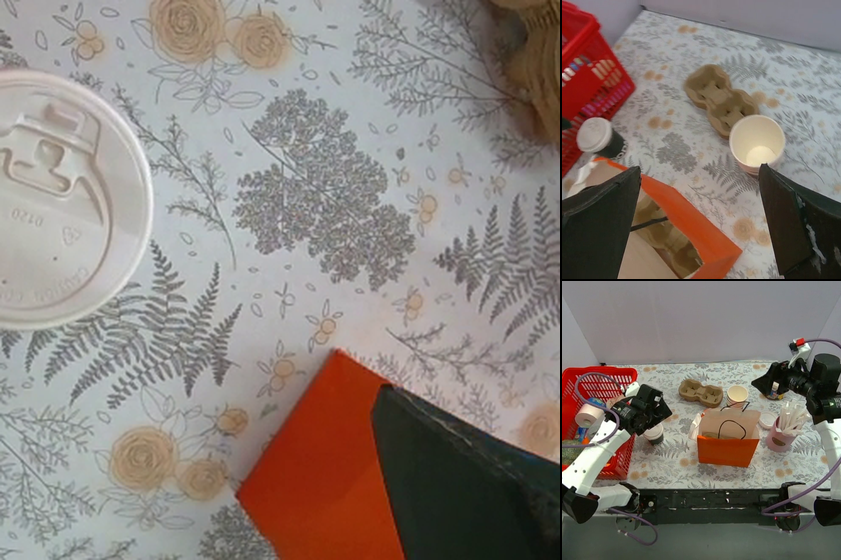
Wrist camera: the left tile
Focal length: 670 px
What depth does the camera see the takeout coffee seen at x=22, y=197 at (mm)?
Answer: Roughly 216 millimetres from the viewpoint.
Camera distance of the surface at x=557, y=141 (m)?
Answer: 0.394 metres.
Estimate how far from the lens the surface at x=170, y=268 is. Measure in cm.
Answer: 35.9 centimetres.
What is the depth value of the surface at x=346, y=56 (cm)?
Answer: It's roughly 38.2 centimetres from the lens.
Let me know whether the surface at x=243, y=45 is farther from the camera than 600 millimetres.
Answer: no
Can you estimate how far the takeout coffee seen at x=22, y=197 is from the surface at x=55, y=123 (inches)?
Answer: 1.1 inches
